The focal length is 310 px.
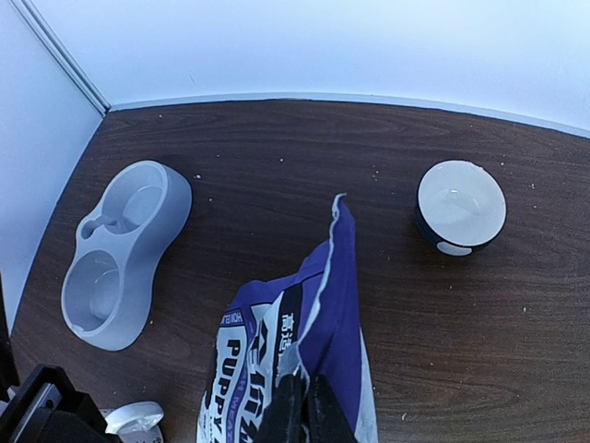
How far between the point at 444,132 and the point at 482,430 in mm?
422

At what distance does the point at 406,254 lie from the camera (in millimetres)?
372

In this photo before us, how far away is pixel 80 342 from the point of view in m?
0.39

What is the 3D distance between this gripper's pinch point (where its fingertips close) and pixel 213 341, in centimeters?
30.9

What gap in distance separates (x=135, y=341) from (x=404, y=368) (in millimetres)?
358

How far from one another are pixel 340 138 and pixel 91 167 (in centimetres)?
51.7

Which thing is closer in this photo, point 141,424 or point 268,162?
point 141,424

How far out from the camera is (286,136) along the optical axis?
1.610 feet

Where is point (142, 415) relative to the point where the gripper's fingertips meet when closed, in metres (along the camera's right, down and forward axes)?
(-0.170, 0.156, 0.169)

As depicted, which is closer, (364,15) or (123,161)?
(364,15)

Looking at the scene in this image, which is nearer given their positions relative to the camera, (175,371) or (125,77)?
(175,371)

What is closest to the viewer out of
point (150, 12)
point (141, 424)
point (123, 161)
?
point (141, 424)

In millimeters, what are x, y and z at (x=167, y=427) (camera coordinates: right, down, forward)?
(-171, 270, 319)

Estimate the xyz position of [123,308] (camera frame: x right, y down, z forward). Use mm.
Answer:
(-232, 118, 358)

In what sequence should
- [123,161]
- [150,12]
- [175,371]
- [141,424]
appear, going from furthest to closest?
[123,161] > [150,12] > [175,371] > [141,424]

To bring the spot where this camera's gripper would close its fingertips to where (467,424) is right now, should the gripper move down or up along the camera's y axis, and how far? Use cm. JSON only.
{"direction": "down", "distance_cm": 17.7}

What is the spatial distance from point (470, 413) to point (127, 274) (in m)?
0.46

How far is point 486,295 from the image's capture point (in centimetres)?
32.9

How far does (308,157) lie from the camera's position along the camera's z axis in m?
0.47

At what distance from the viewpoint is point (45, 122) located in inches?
20.42

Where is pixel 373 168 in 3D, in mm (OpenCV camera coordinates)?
(106, -73, 436)

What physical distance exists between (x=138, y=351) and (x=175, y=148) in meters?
0.35

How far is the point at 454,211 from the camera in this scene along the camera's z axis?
36.3 cm

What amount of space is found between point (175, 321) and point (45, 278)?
0.33 m

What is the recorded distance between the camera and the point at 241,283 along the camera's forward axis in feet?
1.29

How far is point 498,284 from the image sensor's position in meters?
0.33

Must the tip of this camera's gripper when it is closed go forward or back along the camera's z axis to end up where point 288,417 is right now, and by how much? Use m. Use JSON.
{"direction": "back", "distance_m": 0.026}
